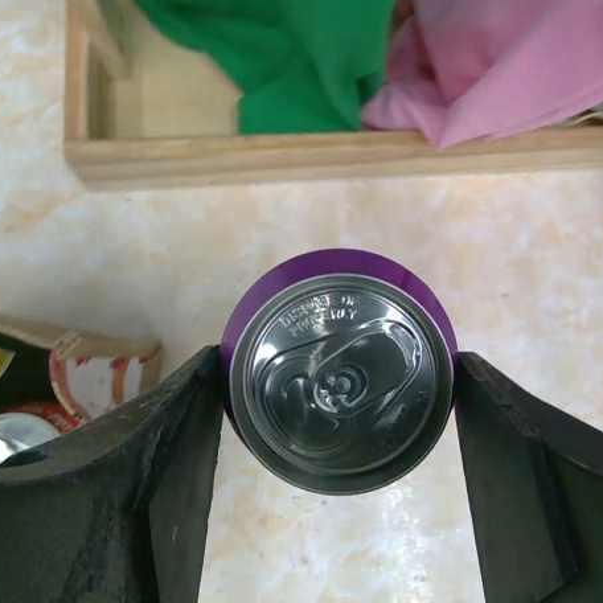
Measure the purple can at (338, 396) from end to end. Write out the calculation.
Physical size ≈ 6.1 cm
Edge pixels: (338, 249), (338, 493)
Size in pixels = 493 - 249 = 244 px
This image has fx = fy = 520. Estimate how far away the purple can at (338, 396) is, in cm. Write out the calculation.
Depth = focal length · physical size / size in pixels = 520 · 6.1 / 244 = 13.0 cm
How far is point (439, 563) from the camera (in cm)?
37.7
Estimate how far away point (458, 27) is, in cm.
36.0
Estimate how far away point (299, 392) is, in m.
0.126
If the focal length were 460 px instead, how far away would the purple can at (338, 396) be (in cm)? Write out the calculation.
Depth = focal length · physical size / size in pixels = 460 · 6.1 / 244 = 11.5 cm
